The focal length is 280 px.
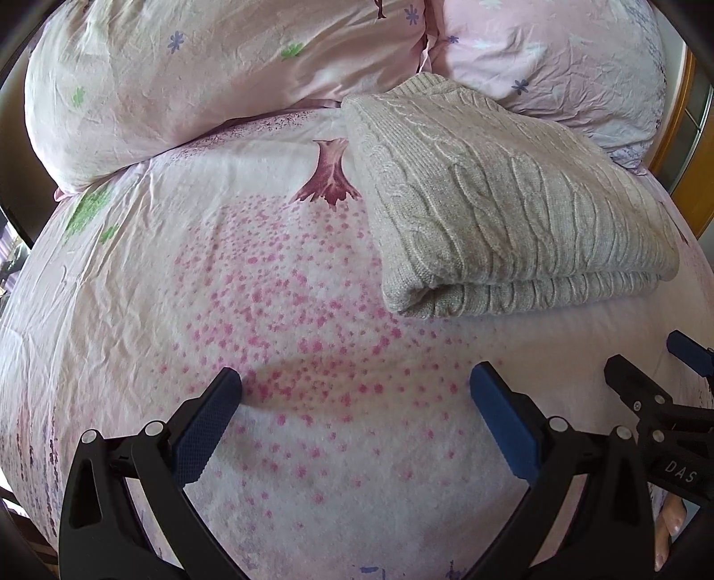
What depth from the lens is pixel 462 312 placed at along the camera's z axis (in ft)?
0.373

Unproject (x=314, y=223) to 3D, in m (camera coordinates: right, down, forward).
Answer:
(-0.023, -0.039, 0.155)

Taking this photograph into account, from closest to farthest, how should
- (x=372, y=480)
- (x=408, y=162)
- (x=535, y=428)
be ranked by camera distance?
(x=535, y=428) < (x=372, y=480) < (x=408, y=162)

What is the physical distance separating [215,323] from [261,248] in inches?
1.96

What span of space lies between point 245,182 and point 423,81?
7.66 inches

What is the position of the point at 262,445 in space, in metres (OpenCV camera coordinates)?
(-0.037, 0.061, 0.092)

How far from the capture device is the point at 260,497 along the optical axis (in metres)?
0.079

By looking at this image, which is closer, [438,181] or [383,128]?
[438,181]

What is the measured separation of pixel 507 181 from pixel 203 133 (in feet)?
0.985

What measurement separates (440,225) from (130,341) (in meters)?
0.168

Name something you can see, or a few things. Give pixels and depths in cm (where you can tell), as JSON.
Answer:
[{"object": "cream cable-knit sweater", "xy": [504, 210]}, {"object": "bed sheet", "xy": [277, 286], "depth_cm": 13.3}]

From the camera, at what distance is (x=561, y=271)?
0.337 ft

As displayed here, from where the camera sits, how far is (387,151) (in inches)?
4.56

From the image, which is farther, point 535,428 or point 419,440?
point 419,440

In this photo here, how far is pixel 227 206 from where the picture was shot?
17.0 cm

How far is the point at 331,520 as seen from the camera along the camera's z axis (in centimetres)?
7.5

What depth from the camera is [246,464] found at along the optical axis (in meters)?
0.087

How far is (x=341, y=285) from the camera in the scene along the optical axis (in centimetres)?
13.2
